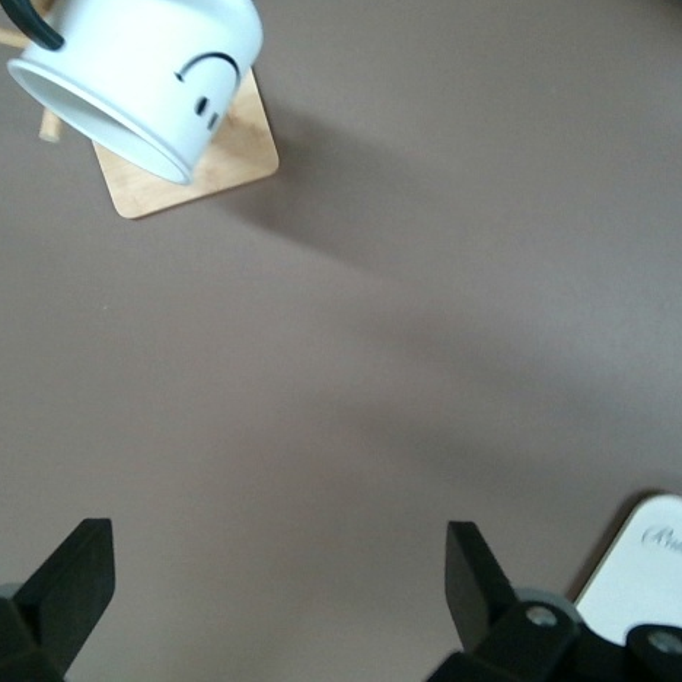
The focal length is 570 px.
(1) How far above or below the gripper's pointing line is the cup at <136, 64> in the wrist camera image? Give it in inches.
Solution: up by 6.7 in
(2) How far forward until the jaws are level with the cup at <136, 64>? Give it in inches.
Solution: 3.5 in
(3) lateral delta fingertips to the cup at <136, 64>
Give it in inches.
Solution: left by 2.6 in
